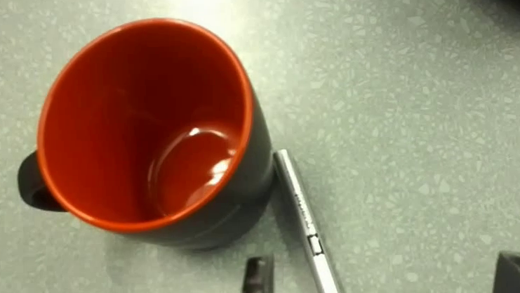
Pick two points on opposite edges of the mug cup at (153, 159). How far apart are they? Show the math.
Actual span ~ 8.3 cm
Edge pixels: (135, 235), (186, 22)
Apparent span = sqrt((186 - 135)**2 + (235 - 22)**2) = 219 px
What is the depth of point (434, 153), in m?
0.260
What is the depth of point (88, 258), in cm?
27.9
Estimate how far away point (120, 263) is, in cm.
27.5
